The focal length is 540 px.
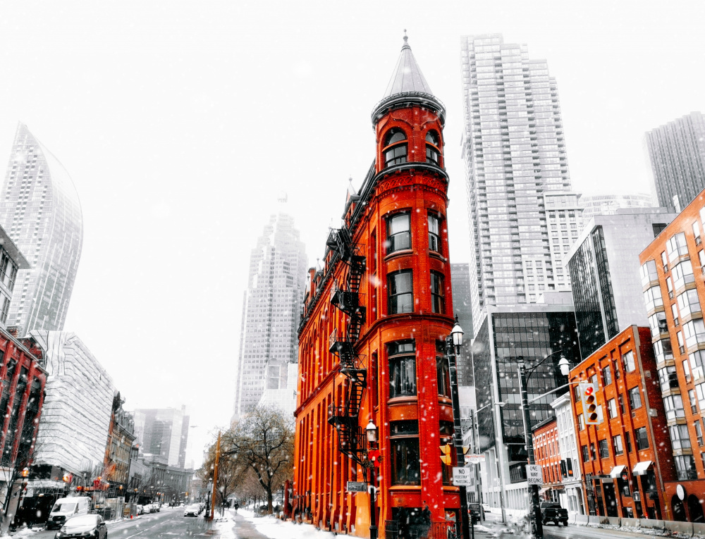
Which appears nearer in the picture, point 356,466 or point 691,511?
point 356,466

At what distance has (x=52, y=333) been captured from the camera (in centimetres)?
7762

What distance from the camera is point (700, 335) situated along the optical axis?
4831 centimetres

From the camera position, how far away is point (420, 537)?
953 inches

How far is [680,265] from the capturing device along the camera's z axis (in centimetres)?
5122

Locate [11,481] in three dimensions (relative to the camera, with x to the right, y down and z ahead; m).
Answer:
(-26.54, 16.52, 41.88)

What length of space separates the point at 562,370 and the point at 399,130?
1770 centimetres

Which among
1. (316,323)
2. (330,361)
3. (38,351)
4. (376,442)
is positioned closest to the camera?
(376,442)

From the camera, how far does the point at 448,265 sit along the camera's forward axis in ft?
102

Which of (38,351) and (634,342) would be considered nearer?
(634,342)

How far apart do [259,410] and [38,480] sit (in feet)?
86.0

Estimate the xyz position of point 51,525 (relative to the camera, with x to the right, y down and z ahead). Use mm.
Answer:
(-21714, 18438, 38750)

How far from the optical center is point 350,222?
128 feet

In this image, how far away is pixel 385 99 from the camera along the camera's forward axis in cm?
3344

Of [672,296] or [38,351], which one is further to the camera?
[38,351]

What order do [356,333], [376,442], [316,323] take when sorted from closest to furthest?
[376,442], [356,333], [316,323]

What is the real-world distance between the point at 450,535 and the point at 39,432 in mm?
62669

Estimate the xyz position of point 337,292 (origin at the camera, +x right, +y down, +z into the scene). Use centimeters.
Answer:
(-96, 142, 3397)

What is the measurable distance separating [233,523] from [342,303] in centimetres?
3237

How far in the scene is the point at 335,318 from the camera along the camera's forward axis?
42281 millimetres

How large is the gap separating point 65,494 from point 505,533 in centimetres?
5459

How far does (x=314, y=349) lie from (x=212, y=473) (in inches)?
1447

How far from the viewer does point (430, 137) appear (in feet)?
107
